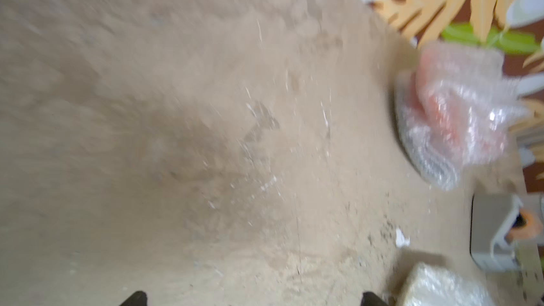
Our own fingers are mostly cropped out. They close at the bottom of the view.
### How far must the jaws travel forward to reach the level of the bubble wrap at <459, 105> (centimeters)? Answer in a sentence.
The approach-axis offset between the TCP and the bubble wrap at <459, 105> is 19.1cm.

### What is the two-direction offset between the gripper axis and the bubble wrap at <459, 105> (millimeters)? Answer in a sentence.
It's 232mm to the right and 51mm up in the gripper's frame.

